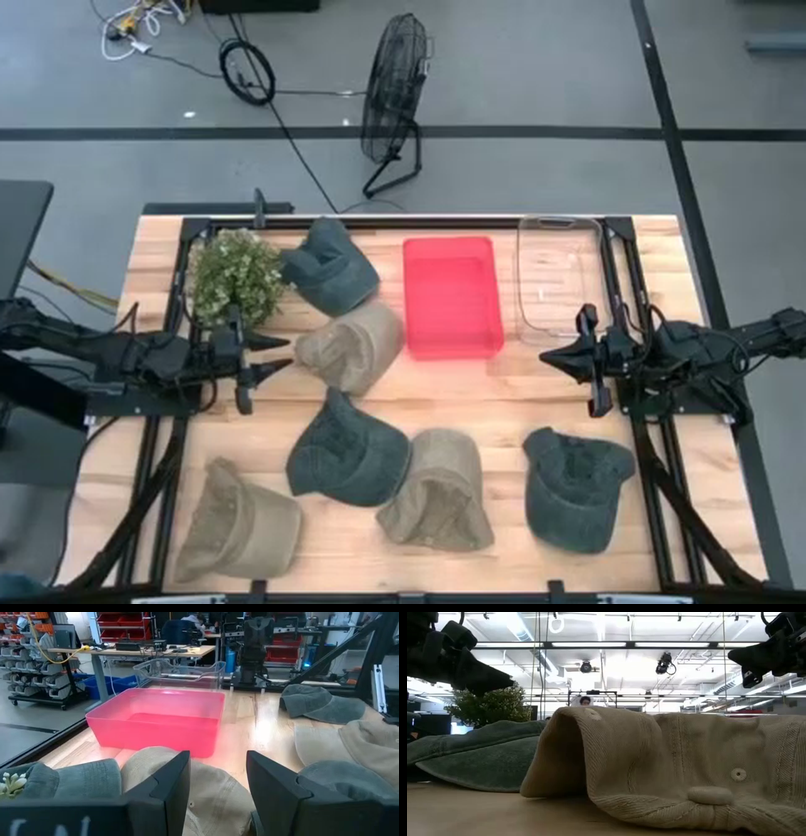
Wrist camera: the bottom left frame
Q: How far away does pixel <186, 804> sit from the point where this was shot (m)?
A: Approximately 0.093 m.
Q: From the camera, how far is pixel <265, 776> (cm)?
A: Approximately 8.1 cm.
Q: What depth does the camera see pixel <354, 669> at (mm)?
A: Approximately 659 mm.
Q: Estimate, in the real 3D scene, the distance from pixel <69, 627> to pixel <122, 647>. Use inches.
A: Approximately 26.7 in.
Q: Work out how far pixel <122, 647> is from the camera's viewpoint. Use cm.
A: Approximately 217.2 cm.
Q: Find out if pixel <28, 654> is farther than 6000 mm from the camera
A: Nope.
